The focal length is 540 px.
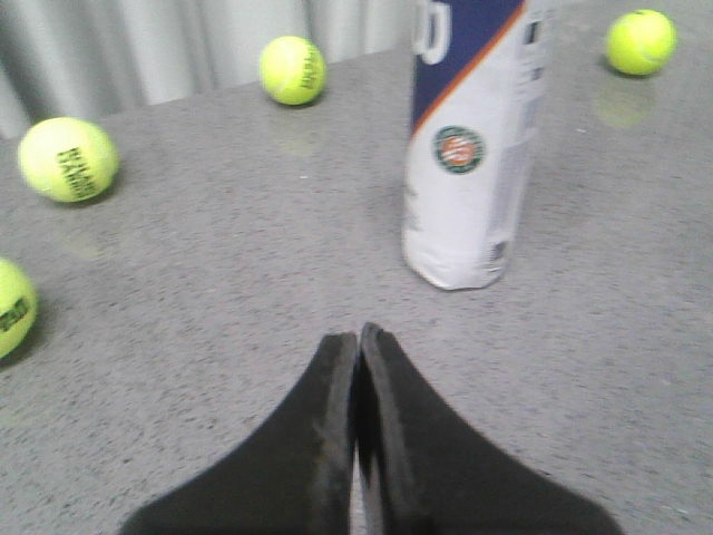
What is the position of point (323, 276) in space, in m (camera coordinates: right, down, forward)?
(-0.024, 0.024, 0.387)

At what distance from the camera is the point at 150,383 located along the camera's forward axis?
1.064 ft

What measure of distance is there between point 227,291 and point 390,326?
116mm

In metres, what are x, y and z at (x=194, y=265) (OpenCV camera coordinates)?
(-0.119, 0.017, 0.398)

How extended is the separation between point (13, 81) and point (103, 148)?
0.558ft

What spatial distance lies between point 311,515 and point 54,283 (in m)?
0.39

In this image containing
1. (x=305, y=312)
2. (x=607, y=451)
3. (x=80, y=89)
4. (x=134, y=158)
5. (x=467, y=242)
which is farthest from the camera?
(x=80, y=89)

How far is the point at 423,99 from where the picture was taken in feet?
0.96

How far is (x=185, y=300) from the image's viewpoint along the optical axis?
0.37 m

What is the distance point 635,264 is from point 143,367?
1.106ft

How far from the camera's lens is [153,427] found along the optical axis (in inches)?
11.93

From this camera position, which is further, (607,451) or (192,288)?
(192,288)

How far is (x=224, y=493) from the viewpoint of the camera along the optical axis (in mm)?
61

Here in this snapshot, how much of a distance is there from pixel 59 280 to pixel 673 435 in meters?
0.40

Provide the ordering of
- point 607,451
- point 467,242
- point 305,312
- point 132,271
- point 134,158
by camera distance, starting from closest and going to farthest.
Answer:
point 607,451 < point 467,242 < point 305,312 < point 132,271 < point 134,158

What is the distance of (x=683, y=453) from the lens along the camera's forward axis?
285 millimetres

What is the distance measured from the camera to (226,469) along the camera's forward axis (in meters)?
0.07

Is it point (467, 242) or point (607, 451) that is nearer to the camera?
point (607, 451)

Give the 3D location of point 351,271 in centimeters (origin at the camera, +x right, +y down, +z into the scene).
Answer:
(-0.4, 2.1, 39.1)

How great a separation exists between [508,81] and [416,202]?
9.6cm

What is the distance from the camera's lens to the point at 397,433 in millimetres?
78

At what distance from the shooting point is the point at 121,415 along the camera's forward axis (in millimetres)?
309

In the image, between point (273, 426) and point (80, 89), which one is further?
point (80, 89)
